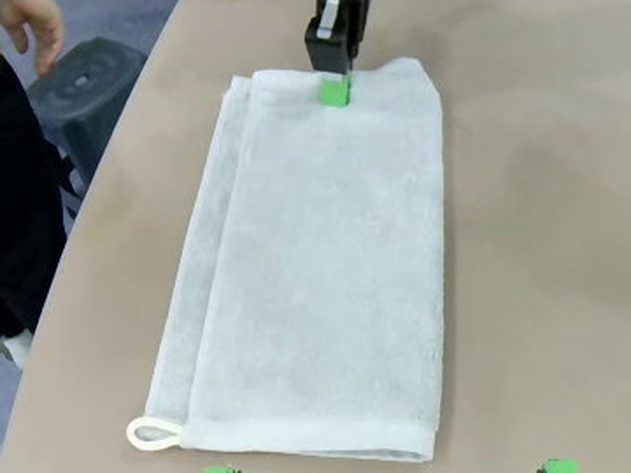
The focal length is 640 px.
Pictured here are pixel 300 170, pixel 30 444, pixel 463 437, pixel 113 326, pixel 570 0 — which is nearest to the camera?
pixel 463 437

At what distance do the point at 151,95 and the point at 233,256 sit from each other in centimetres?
21.8

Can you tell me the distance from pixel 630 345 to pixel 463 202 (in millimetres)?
160

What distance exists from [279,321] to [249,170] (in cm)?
13.9

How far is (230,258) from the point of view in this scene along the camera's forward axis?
0.455 m

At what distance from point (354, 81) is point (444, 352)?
26.7cm

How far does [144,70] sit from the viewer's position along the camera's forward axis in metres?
0.608

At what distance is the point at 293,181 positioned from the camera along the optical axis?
491 millimetres

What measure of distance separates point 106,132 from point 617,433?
1.192 metres

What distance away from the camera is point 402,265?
0.433 metres

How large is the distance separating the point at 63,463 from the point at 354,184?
289 mm

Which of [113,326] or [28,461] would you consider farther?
[113,326]

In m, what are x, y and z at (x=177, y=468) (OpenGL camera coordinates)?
(-0.088, -0.141, -0.370)

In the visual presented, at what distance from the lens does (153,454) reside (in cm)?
37.8

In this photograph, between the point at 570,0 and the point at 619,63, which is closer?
the point at 619,63

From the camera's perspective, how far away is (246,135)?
527mm

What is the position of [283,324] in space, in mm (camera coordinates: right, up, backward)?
(-22, -58, -418)

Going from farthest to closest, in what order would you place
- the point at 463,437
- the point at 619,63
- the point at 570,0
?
the point at 570,0
the point at 619,63
the point at 463,437

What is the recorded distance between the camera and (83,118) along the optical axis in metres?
1.240

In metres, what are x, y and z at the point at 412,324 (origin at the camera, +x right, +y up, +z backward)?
(0.063, -0.057, -0.406)

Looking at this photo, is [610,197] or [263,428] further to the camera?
[610,197]

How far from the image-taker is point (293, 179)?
0.491m

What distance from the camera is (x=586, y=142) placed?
48.4 cm
